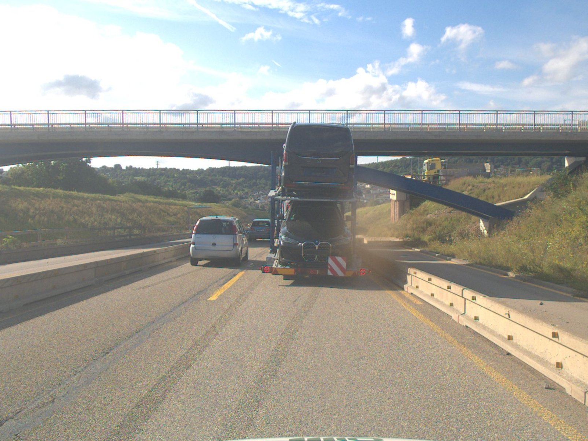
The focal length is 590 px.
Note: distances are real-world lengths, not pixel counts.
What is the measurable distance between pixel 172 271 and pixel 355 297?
293 inches

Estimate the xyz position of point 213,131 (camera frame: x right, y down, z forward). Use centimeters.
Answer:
(-575, -606, 4254)

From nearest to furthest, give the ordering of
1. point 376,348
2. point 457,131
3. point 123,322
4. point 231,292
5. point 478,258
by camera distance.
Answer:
point 376,348
point 123,322
point 231,292
point 478,258
point 457,131

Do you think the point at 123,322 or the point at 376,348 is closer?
the point at 376,348

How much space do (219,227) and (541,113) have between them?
1109 inches

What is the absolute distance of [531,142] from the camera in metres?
41.2

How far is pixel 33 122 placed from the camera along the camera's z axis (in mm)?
39824

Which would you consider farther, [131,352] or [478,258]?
[478,258]

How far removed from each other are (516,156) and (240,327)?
146ft

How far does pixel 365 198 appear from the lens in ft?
48.0

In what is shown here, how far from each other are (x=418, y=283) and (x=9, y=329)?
7.92 meters

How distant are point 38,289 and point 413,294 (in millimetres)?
7331

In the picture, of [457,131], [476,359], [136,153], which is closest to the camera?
[476,359]

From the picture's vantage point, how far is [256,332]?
26.7ft

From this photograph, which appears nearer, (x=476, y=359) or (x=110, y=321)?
(x=476, y=359)

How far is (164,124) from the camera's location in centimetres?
4224

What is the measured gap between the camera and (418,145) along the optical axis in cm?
4164

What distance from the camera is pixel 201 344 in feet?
23.9

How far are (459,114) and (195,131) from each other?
60.2 ft

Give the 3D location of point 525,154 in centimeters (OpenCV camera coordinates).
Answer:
(1830, -499, 4655)

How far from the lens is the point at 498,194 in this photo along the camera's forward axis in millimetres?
56065

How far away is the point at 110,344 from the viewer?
7.26m

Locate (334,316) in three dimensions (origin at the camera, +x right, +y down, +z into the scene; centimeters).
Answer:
(65, 147, 953)
